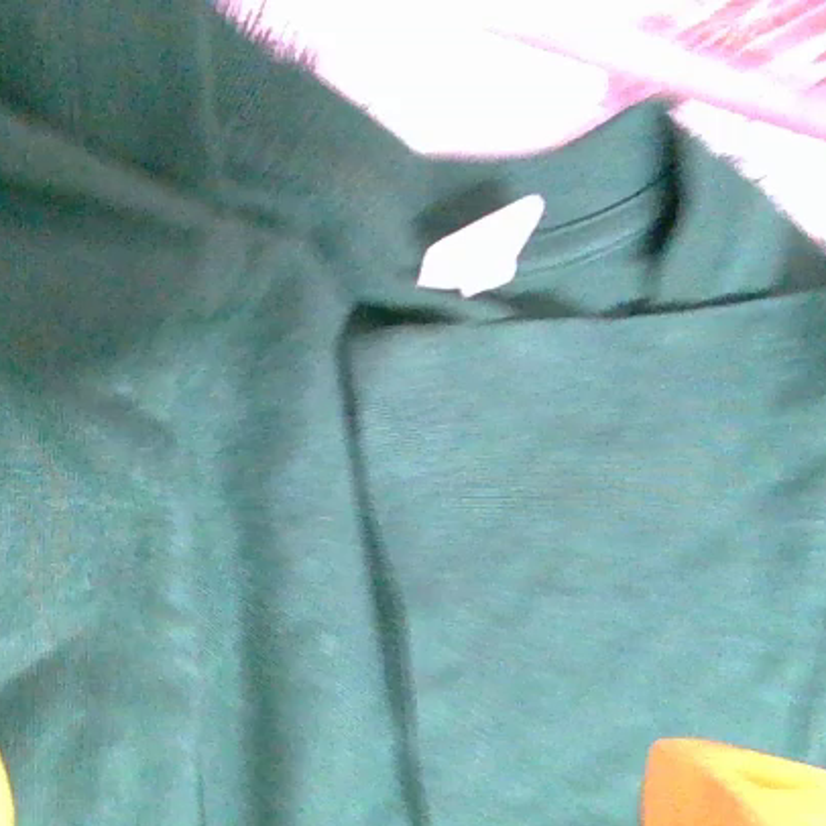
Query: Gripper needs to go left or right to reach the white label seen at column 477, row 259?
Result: Right
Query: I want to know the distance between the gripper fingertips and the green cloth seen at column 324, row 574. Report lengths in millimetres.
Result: Around 76 millimetres
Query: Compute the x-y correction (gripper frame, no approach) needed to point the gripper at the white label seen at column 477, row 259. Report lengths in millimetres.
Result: 38 millimetres right and 39 millimetres up
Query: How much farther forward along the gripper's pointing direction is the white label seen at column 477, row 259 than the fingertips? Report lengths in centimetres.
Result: Around 12.6 centimetres
